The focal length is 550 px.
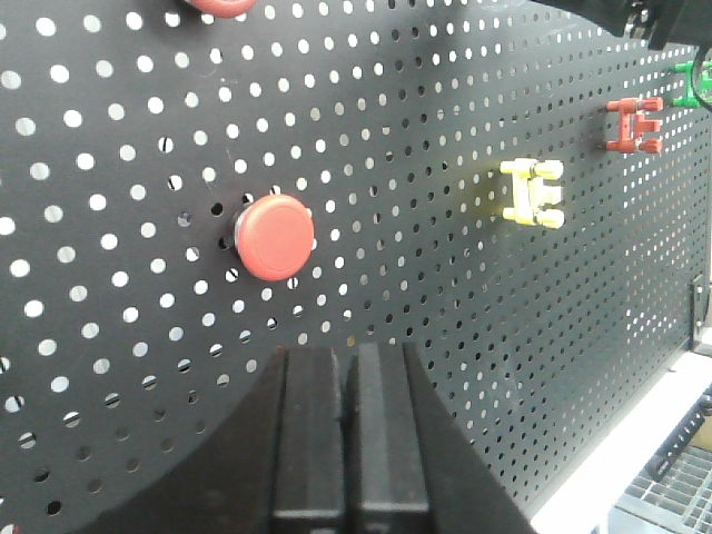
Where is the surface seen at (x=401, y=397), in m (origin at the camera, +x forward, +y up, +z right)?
(0.091, -0.026, 0.009)

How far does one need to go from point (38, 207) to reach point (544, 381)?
0.394 m

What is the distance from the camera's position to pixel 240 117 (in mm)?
245

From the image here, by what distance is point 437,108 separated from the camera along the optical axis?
32.7 centimetres

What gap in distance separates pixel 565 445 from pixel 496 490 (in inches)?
18.87

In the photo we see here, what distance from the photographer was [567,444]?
495 mm

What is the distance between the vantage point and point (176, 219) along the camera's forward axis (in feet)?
0.759

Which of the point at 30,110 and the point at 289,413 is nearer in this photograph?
the point at 289,413

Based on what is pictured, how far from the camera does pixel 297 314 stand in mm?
283

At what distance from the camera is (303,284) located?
280mm

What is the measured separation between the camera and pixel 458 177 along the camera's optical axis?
13.68 inches

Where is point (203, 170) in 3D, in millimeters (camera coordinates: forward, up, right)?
(237, 30, -61)

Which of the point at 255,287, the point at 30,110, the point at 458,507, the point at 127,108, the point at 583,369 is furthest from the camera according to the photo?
the point at 583,369

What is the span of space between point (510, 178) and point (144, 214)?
10.09 inches

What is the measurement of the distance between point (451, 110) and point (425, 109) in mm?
23

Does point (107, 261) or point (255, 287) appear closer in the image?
point (107, 261)

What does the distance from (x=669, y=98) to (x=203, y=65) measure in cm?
49.3

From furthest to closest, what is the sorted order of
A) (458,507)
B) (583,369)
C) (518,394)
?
(583,369) > (518,394) > (458,507)

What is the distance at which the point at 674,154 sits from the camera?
56.8cm

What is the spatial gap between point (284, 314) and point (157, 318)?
65 mm

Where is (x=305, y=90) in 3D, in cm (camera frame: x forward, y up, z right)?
(26.5, 7.3, -1.9)

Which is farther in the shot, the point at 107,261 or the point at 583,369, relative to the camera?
the point at 583,369

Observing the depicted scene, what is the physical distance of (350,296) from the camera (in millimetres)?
302
